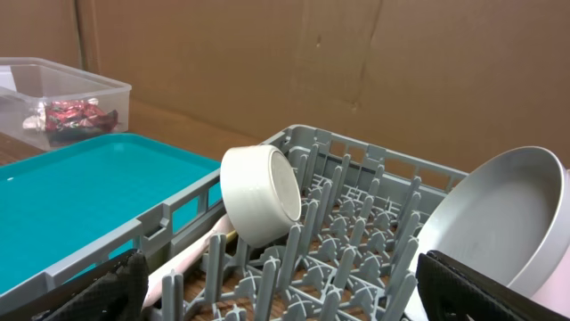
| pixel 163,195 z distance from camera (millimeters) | 430 |
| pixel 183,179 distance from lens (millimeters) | 478 |
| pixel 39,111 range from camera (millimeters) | 455 |
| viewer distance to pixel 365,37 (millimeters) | 542 |
